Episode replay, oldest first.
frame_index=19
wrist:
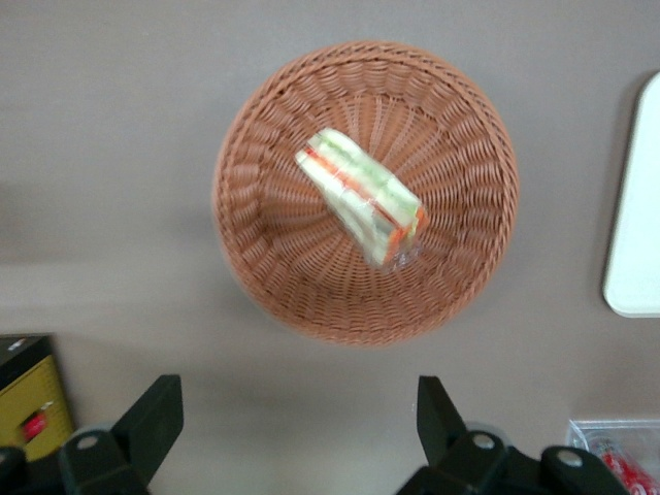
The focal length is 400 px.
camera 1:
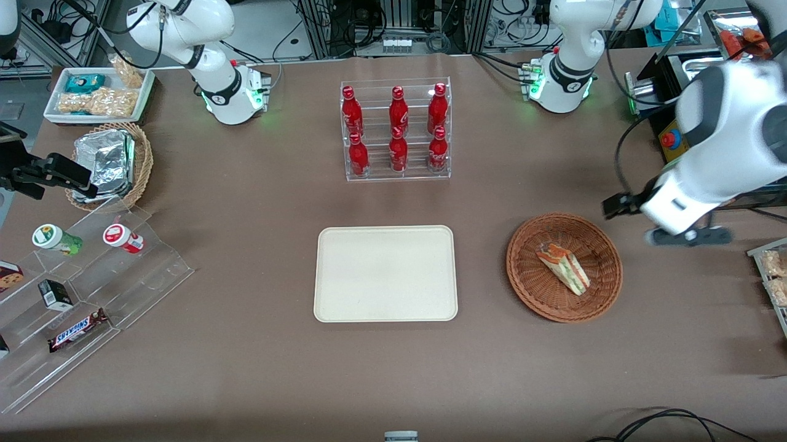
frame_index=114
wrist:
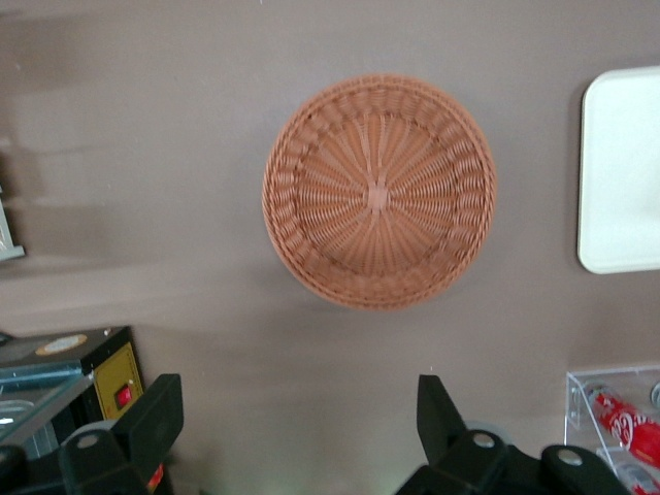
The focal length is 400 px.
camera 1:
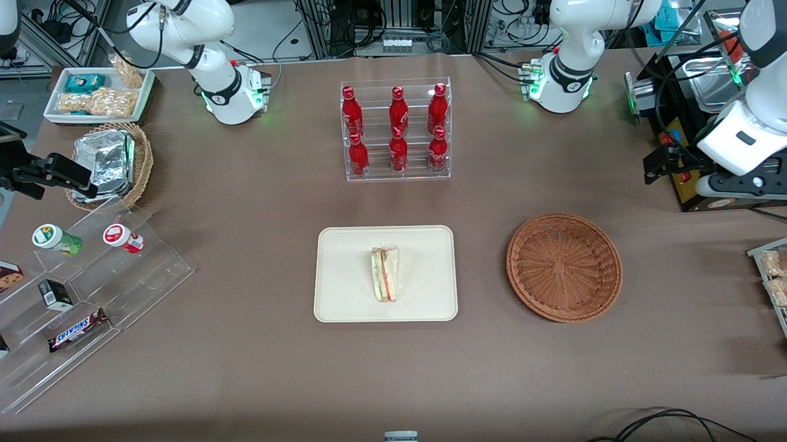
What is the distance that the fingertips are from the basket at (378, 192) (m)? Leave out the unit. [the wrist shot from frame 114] 0.410
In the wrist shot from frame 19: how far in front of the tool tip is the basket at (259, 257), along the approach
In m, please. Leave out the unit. 0.262
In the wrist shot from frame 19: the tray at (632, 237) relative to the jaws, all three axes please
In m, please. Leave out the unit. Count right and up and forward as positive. 0.346, 0.023, 0.282
